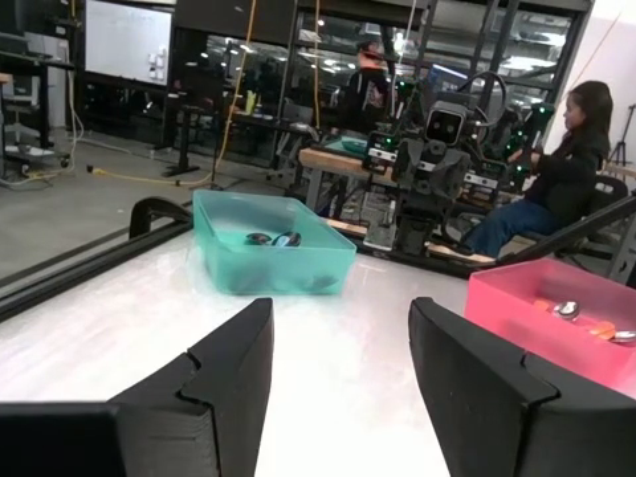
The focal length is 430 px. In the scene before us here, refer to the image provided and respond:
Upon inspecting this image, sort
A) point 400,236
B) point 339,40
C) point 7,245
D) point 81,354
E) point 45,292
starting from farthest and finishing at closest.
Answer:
1. point 339,40
2. point 7,245
3. point 400,236
4. point 45,292
5. point 81,354

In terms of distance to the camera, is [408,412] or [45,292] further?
[45,292]

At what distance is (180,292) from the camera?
0.497 metres

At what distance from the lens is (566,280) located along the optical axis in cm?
69.6

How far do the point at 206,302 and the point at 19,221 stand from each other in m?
2.751

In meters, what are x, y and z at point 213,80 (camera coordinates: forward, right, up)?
(3.814, -0.935, 1.418)

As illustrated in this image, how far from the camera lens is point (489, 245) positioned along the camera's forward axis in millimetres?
2262

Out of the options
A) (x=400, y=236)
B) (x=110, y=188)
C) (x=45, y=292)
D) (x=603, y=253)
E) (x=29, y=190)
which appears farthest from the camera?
(x=603, y=253)

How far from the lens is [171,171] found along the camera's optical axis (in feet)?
14.473

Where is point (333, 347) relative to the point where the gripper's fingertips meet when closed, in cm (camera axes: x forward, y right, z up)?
(34.0, 1.0, -9.4)

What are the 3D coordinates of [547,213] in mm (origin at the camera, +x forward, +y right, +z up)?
(2196, 1155, 123)

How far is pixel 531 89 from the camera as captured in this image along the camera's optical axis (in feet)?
15.551

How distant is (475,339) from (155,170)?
4692mm

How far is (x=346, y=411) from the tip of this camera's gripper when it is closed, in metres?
0.280

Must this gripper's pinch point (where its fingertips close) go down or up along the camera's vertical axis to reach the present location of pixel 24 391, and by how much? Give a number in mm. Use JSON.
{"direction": "down", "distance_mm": 93}

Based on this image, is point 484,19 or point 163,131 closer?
point 484,19

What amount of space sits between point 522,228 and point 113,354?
2259mm

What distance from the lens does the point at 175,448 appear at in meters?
0.046

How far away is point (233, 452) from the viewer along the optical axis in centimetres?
7.0

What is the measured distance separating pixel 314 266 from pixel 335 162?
4.923 feet

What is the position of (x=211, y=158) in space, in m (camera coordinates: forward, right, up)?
(4.911, -1.234, 0.924)

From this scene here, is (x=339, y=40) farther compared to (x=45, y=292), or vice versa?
(x=339, y=40)

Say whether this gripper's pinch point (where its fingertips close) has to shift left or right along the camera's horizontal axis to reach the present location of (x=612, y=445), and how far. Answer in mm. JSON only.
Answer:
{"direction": "right", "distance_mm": 26}

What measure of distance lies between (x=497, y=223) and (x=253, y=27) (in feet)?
11.562

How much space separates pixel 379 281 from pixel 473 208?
171mm

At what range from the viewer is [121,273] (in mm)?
509

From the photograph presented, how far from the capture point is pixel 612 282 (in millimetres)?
653
